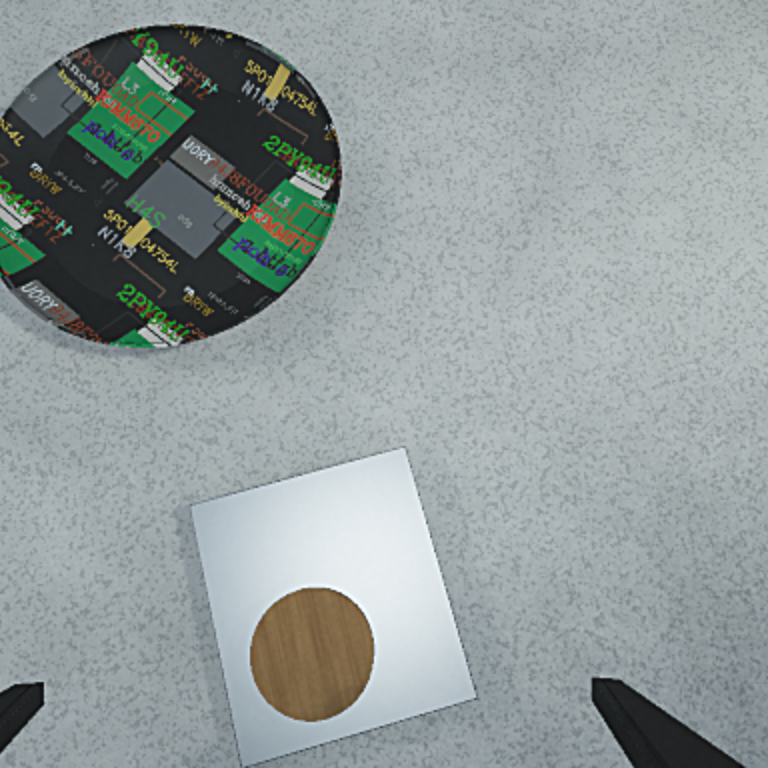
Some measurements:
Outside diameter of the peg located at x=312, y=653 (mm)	36 mm
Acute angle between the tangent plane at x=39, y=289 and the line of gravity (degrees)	62°
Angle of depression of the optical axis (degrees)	75°
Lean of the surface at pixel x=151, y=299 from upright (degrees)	88°
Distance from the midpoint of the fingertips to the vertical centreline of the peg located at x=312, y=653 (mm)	7 mm
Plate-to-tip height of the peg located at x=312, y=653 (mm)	9 mm
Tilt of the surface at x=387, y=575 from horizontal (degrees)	0°
